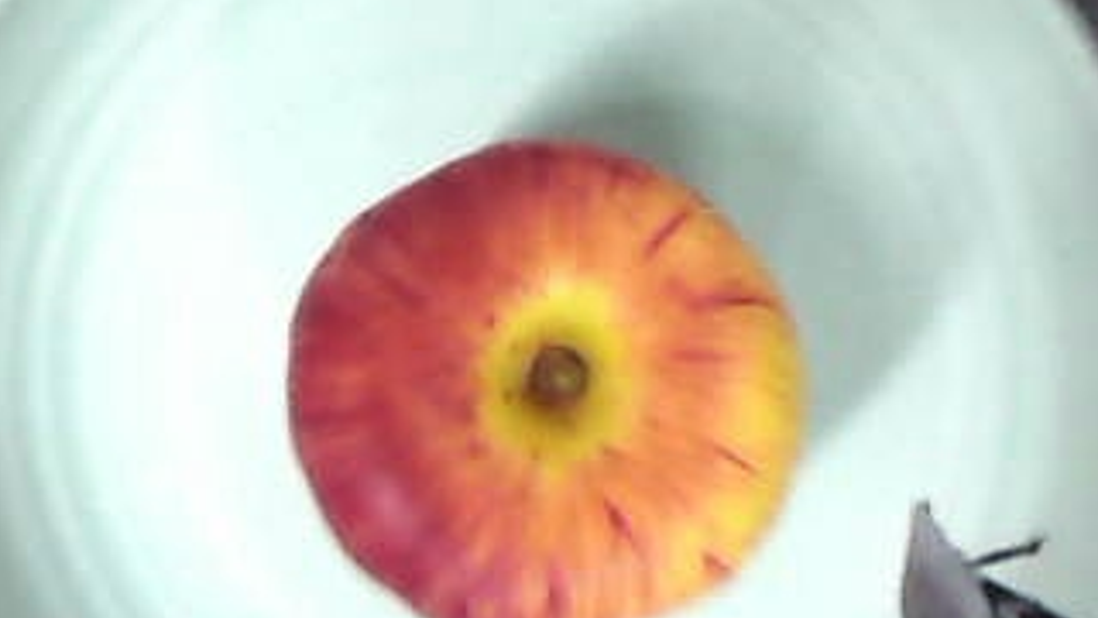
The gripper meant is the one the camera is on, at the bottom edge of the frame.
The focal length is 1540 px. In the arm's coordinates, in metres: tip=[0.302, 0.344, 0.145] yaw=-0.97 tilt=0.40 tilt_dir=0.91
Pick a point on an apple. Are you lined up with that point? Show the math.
Apple: at (550, 389)
Spot straight below the gripper: (438, 503)
Offset right in the image: about 0.014 m
Offset up in the image: about 0.015 m
Image right, in the arm's axes = (cos(yaw), sin(yaw)) = (cos(-0.97), sin(-0.97)) = (0.565, -0.825)
Image up, in the arm's axes = (-sin(yaw), cos(yaw)) = (0.825, 0.565)
Move = offset right * image right + offset up * image up = 0.014 * (0.565, -0.825) + 0.015 * (0.825, 0.565) = (0.020, -0.003) m
Goal = tip + move = (0.302, 0.344) + (0.020, -0.003) = (0.322, 0.341) m
Distance to move = sqrt(0.020^2 + (-0.003)^2) = 0.02022 m
Lined up (within 0.02 m)? 0.02022 >= 0.02, so no
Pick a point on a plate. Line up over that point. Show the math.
Plate: at (149, 125)
Spot straight below the gripper: (438, 503)
Offset right in the image: about -0.054 m
Offset up in the image: about 0.054 m
Image right, in the arm's axes = (cos(yaw), sin(yaw)) = (cos(-0.97), sin(-0.97)) = (0.565, -0.825)
Image up, in the arm's axes = (-sin(yaw), cos(yaw)) = (0.825, 0.565)
Move = offset right * image right + offset up * image up = -0.054 * (0.565, -0.825) + 0.054 * (0.825, 0.565) = (0.014, 0.075) m
Goal = tip + move = (0.302, 0.344) + (0.014, 0.075) = (0.316, 0.419) m
Distance to move = sqrt(0.014^2 + 0.075^2) = 0.076 m
Already lined up (within 0.02 m)? 0.076 >= 0.02, so no
